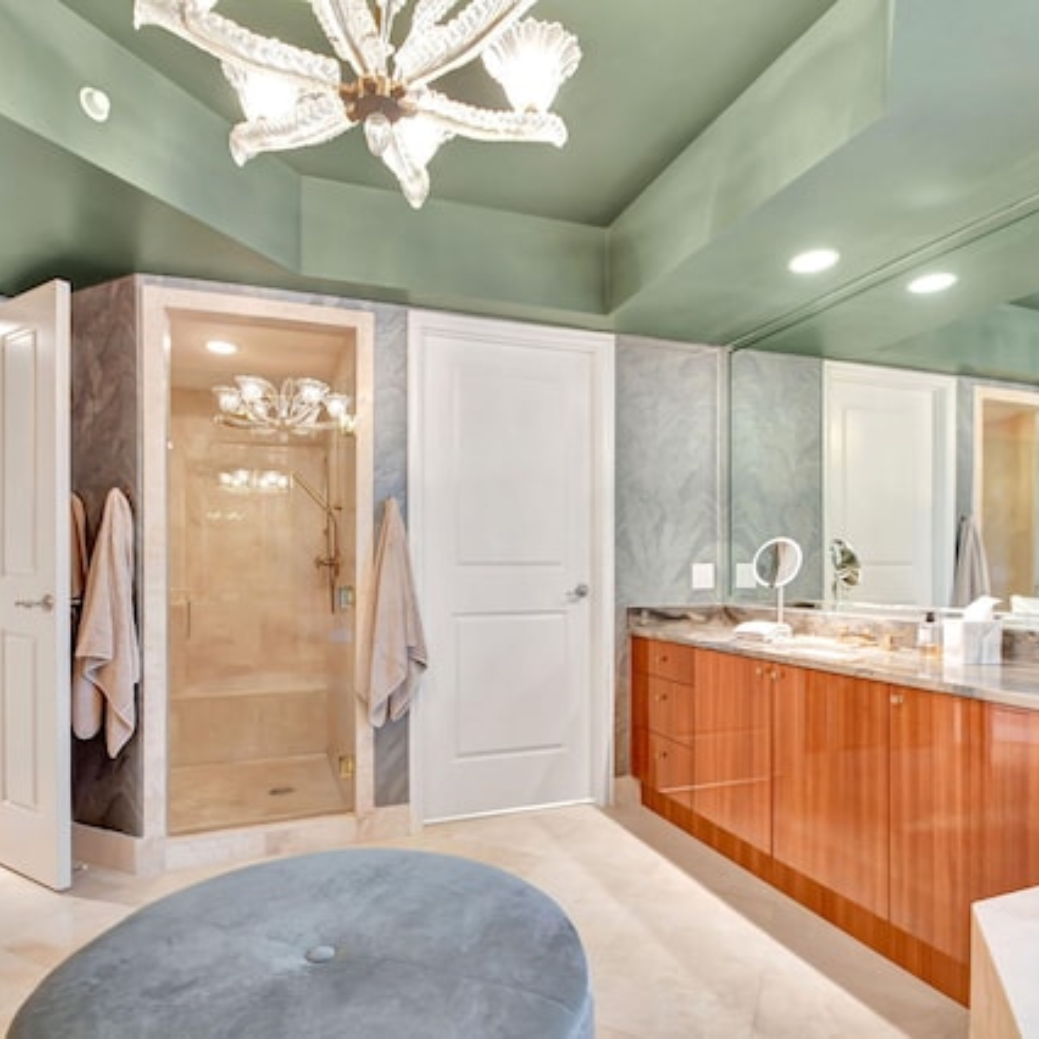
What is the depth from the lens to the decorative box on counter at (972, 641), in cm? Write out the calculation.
Opposite edges: (941, 641), (1002, 641)
True size parallel to the image plane ≈ 17.9 cm
Size in pixels = 1002 - 941 = 61 px
Focal length ≈ 700 px
Depth = focal length * true size / size in pixels = 700 * 17.9 / 61 = 205.4 cm
